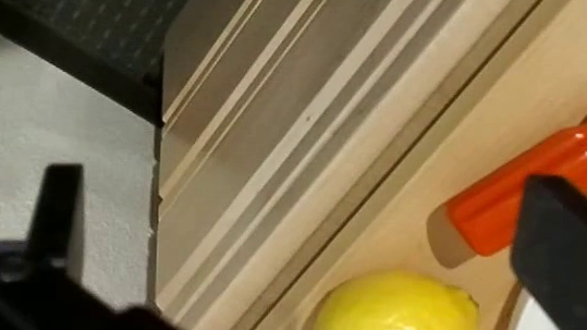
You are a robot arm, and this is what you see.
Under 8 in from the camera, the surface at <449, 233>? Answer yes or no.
no
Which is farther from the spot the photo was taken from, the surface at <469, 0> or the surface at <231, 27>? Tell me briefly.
My answer is the surface at <231, 27>.
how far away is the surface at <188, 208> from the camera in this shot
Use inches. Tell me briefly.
It's about 22.3 in away.
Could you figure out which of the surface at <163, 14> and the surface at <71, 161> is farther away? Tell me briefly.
The surface at <163, 14> is farther.
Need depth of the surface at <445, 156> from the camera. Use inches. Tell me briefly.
About 15.1 in.
